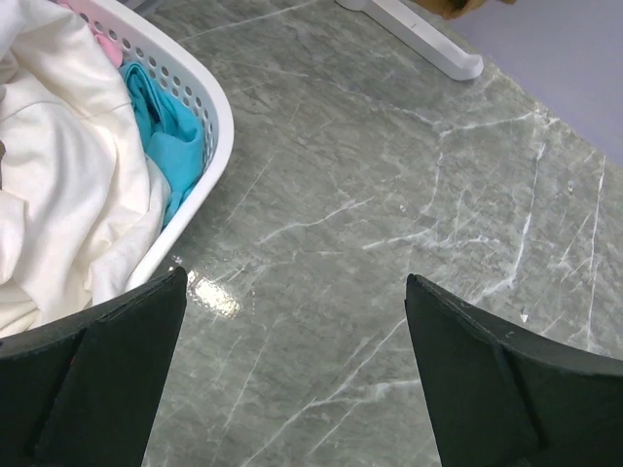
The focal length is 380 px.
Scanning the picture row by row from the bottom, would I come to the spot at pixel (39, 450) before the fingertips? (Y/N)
Y.
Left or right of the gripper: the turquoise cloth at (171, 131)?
Left, judging by the image.
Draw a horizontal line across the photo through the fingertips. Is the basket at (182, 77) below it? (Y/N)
N.
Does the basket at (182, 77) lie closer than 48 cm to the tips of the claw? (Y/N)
Y.
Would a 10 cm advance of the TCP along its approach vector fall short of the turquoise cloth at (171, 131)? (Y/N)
Y.
